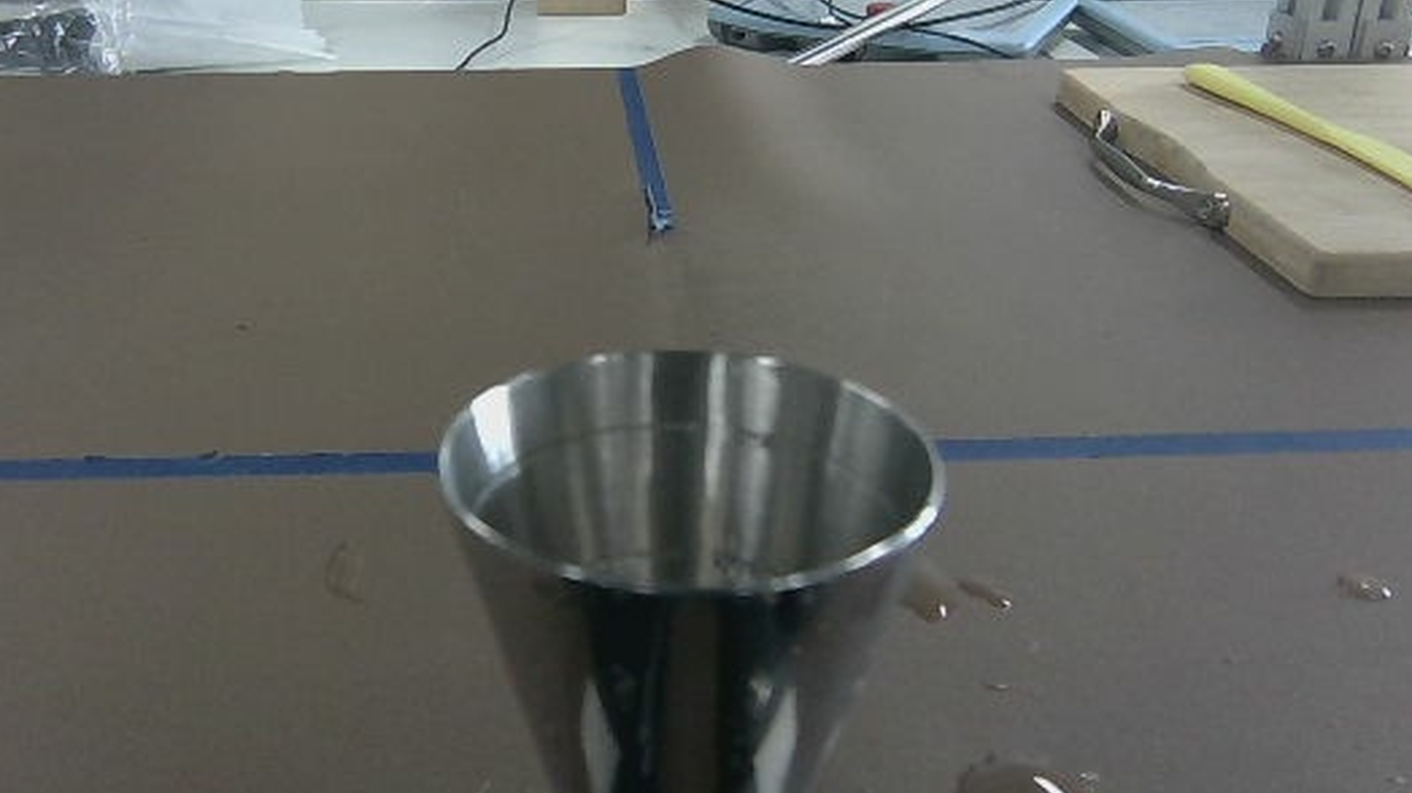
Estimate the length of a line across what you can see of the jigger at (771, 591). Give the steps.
True span ≈ 6.1 cm
Opposite edges: (502, 655), (917, 557)
Apparent span = sqrt((917 - 502)^2 + (655 - 557)^2) = 426 px
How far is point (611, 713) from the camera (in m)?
0.170
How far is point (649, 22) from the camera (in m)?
1.271
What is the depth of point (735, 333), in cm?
40.6
